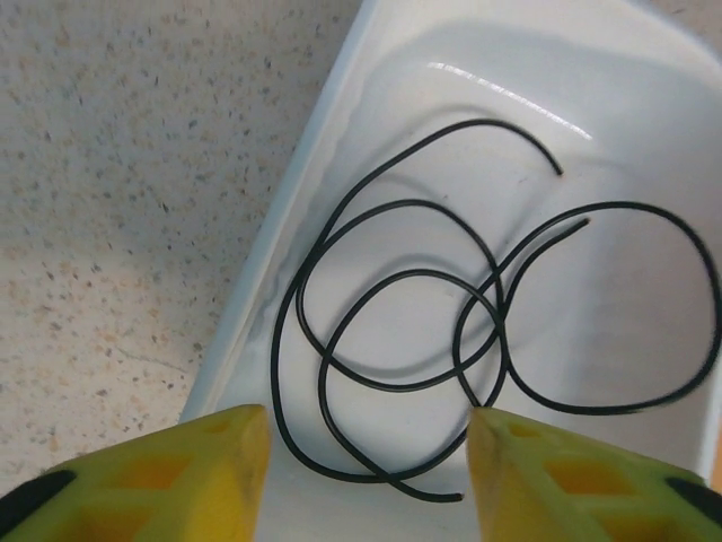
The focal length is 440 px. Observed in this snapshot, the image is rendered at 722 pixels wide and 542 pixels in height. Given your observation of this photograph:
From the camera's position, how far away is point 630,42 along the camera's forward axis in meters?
0.18

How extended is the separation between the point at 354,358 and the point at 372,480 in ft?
0.16

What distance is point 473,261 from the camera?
0.21m

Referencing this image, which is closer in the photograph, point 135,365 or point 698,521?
point 698,521

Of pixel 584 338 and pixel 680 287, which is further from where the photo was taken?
pixel 584 338

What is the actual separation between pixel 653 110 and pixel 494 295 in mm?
108

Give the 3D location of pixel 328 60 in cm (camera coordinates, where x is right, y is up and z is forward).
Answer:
(-1.6, 10.2, 21.2)

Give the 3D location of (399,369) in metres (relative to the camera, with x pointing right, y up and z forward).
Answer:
(0.017, -0.043, 0.191)

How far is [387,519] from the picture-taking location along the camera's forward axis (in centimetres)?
17.8

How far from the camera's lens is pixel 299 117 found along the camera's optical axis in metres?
0.20

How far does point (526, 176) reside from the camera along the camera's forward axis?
21.8 centimetres

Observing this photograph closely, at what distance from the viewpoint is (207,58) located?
0.657 ft

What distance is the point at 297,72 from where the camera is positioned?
0.21 m

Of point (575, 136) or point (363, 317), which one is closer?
point (363, 317)

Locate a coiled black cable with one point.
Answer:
(498, 311)

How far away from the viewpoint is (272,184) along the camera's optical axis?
19.7 centimetres

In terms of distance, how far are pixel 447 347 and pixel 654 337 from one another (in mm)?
82

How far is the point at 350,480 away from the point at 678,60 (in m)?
0.22
